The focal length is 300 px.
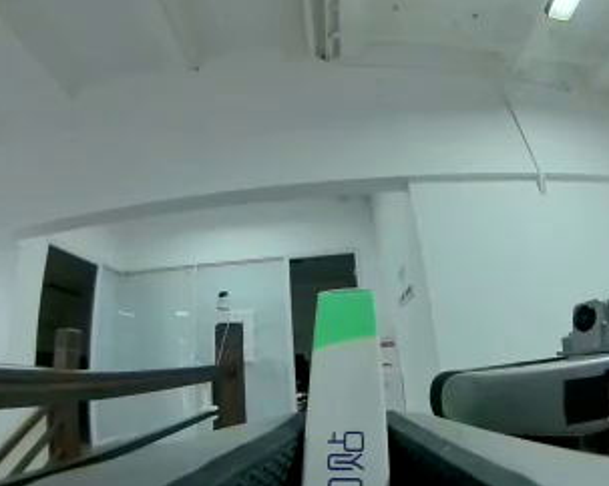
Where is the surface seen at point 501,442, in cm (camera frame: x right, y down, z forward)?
(5.4, 5.6, 6.4)

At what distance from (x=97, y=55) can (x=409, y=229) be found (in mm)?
3623

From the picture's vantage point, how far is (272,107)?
8.822 feet

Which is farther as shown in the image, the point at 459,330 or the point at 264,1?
the point at 264,1

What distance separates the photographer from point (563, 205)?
216.2 cm

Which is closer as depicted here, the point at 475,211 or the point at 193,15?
the point at 475,211

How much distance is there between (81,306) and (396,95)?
480.4 cm

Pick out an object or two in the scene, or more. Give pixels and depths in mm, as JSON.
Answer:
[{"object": "packet", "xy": [346, 478], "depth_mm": 72}]

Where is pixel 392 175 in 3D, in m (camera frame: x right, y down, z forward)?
(0.692, -0.544, 2.322)

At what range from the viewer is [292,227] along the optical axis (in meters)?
4.462

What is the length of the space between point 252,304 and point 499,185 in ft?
11.064

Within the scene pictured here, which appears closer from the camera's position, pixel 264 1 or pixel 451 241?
pixel 451 241

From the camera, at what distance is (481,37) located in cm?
259.8

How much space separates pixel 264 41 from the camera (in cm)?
287.7

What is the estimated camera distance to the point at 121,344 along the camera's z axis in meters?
4.008

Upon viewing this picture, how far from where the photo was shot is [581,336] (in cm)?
14.3

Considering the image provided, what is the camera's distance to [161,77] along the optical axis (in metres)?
3.016

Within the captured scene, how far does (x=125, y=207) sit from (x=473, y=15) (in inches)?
147.07
